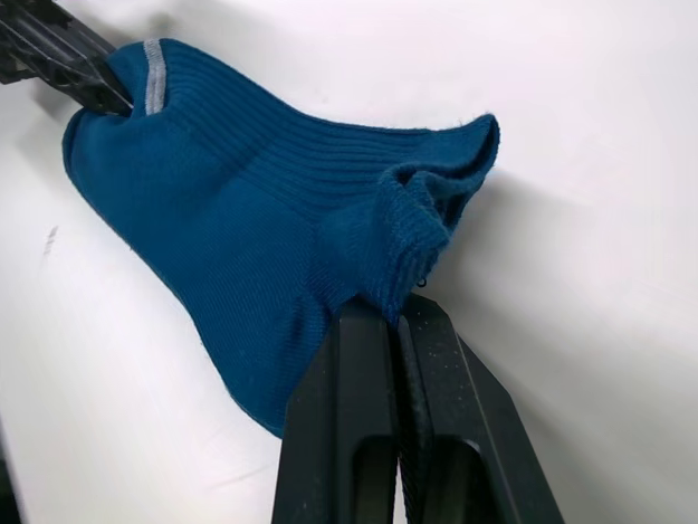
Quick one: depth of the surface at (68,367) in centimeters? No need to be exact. 15 centimetres
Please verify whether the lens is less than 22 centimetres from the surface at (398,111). yes
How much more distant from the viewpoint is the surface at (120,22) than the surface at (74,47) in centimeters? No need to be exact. 7 centimetres
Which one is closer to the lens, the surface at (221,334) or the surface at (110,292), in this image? the surface at (221,334)
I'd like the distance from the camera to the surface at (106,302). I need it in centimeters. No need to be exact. 16 centimetres
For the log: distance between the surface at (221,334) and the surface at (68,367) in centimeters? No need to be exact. 7 centimetres
